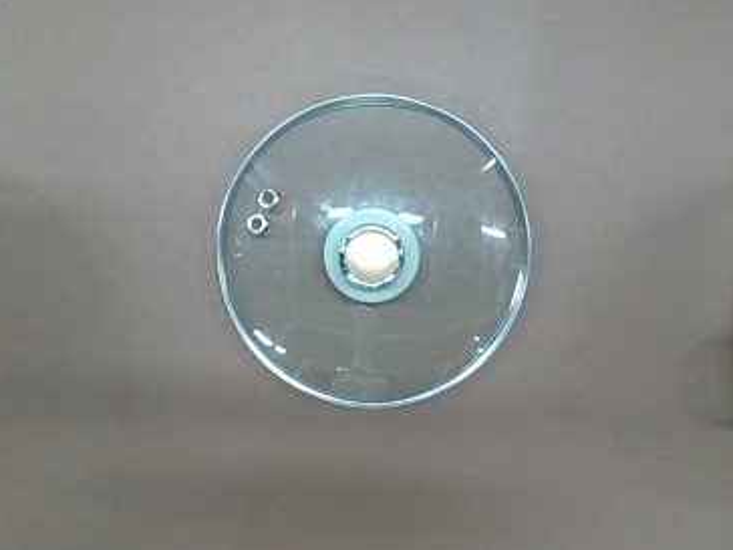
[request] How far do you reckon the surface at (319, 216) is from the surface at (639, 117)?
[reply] About 10.1 in.
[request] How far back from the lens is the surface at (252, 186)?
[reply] Roughly 23.6 in from the viewpoint.
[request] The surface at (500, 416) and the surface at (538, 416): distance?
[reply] That's roughly 1.2 in.
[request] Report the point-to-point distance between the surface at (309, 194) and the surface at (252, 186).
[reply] I'd say 1.7 in.
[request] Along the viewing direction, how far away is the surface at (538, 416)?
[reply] It's roughly 24.1 in from the lens.
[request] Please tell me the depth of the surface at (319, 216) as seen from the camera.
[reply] It's 23.7 in away.
